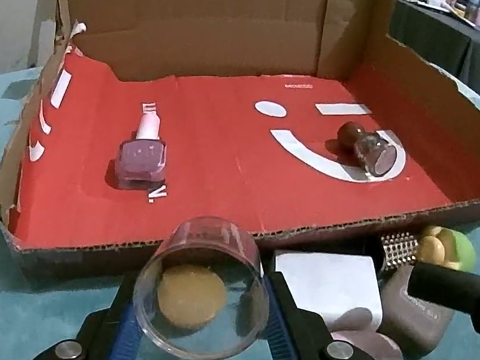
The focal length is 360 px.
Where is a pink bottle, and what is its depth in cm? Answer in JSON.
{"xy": [142, 153], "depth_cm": 24.6}
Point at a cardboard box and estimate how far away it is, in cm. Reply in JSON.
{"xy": [205, 15], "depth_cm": 34.3}
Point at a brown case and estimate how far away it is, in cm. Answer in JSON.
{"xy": [415, 322], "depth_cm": 15.7}
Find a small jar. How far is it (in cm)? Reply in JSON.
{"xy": [369, 150], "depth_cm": 25.9}
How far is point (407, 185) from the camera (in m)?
0.263
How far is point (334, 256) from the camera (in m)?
0.184
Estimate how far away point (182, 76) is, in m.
0.383
